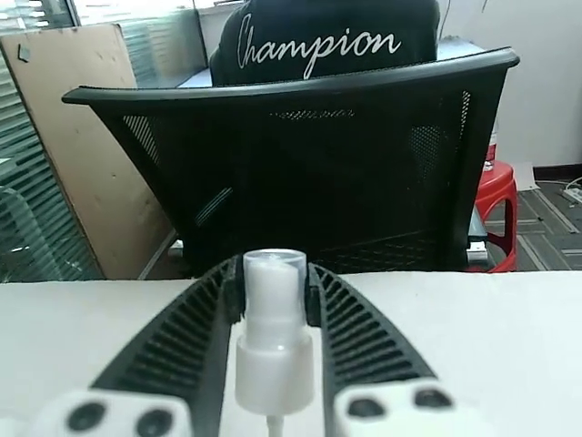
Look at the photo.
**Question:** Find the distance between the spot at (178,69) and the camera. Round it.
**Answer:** 157 centimetres

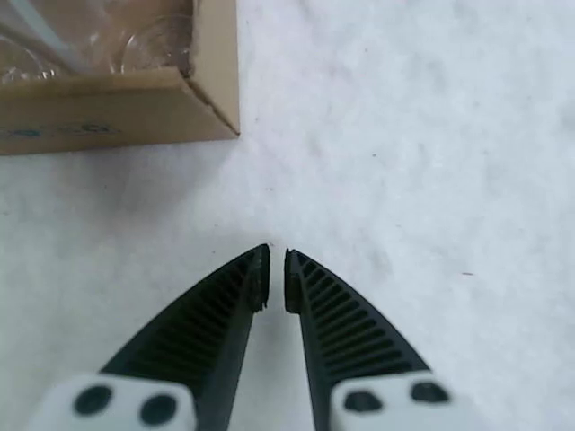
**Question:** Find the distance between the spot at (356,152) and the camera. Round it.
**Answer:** 17 centimetres

